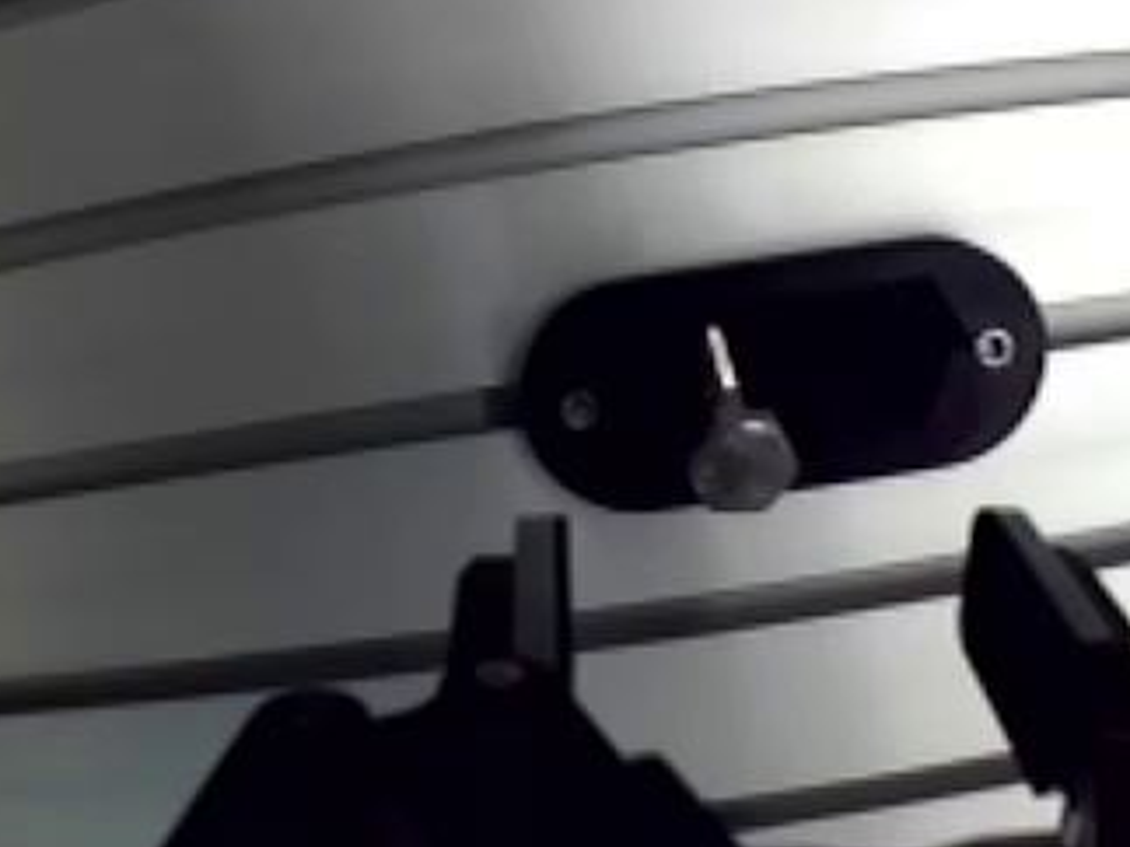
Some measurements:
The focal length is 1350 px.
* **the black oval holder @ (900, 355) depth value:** 25 cm
